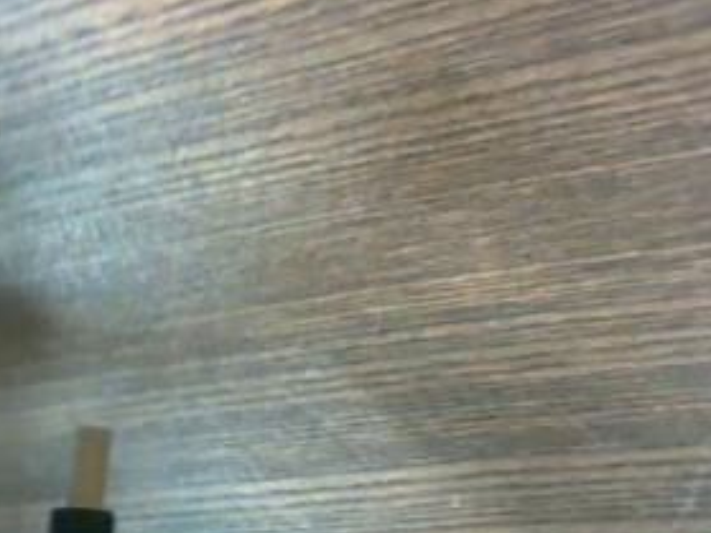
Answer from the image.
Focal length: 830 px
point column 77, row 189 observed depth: 154 millimeters.
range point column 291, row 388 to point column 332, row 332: 13 millimeters.
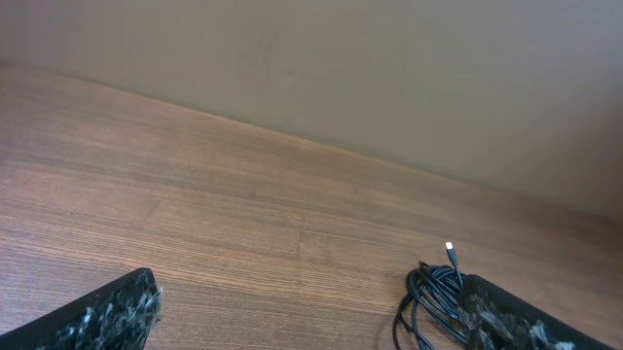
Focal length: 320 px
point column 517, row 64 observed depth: 599 millimeters.
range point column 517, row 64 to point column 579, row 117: 211 millimeters.
